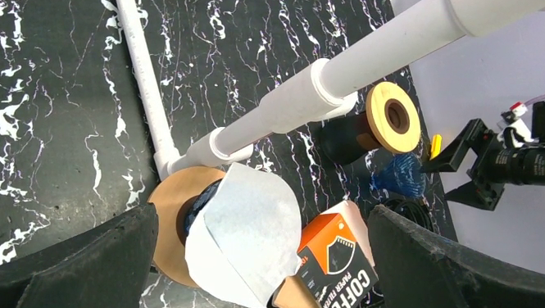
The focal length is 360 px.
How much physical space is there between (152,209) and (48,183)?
0.34 m

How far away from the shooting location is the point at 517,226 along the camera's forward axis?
76.3cm

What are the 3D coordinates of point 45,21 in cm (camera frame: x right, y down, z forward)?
(-29.3, -17.1, 45.4)

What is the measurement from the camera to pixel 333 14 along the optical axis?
795mm

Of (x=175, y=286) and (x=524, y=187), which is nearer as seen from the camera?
(x=175, y=286)

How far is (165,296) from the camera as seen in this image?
0.44 meters

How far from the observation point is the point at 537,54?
0.72m

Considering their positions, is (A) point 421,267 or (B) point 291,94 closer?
(A) point 421,267

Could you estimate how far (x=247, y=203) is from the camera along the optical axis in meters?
0.28

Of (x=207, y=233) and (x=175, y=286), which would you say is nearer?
(x=207, y=233)

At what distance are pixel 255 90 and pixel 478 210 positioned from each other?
602 millimetres

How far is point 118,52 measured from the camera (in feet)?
1.63

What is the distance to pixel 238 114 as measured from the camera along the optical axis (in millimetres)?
582

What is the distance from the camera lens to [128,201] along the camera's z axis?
1.480 feet

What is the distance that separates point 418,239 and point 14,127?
459 mm

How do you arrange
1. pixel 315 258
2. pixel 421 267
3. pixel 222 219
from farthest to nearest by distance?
pixel 315 258 > pixel 222 219 > pixel 421 267

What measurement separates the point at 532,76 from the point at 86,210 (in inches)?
33.46

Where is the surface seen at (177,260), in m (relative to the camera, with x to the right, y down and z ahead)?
(-0.089, 0.100, 0.326)

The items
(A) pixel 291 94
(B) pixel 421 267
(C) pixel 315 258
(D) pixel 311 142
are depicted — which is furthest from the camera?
(D) pixel 311 142

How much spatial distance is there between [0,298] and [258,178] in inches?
9.11

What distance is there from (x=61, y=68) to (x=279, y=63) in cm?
36.1

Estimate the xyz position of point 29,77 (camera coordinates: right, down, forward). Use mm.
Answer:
(-296, -93, 427)

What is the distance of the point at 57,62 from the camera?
1.474 ft
